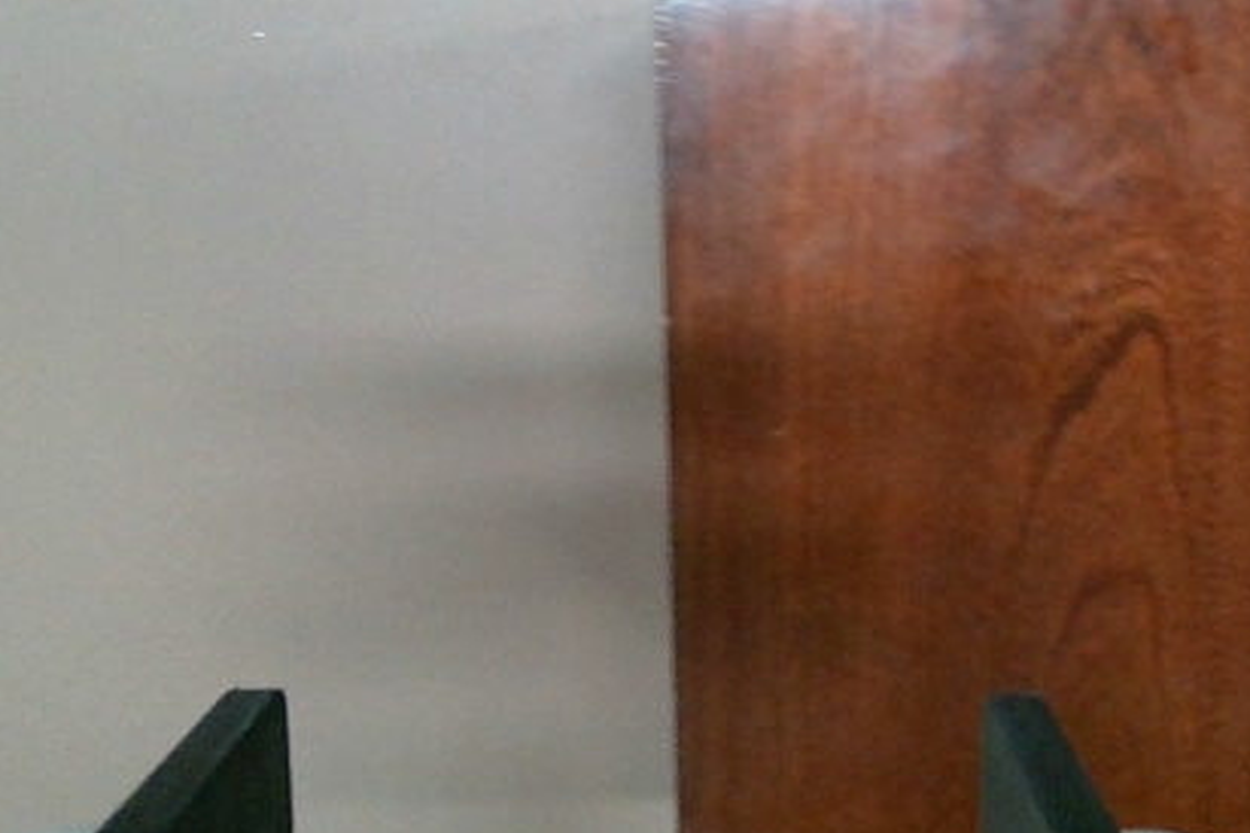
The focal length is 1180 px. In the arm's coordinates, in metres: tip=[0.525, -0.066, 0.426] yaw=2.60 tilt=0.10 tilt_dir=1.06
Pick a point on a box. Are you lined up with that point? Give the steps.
Box: at (1053, 448)
Spot straight below the gripper: (677, 338)
Gap right in the image: about 0.125 m
Gap up in the image: about -0.040 m
Image right, in the arm's axes = (cos(yaw), sin(yaw)) = (cos(2.60), sin(2.60)) = (-0.857, 0.516)
Image up, in the arm's axes = (-sin(yaw), cos(yaw)) = (-0.516, -0.857)
Move = gap right * image right + gap up * image up = 0.125 * (-0.857, 0.516) + (-0.040) * (-0.516, -0.857) = (-0.086, 0.099) m
New position = tip + move = (0.525, -0.066) + (-0.086, 0.099) = (0.439, 0.033) m
Distance to move = sqrt((-0.086)^2 + 0.099^2) = 0.131 m
Lined up (within 0.02 m)? 0.131 >= 0.02, so no
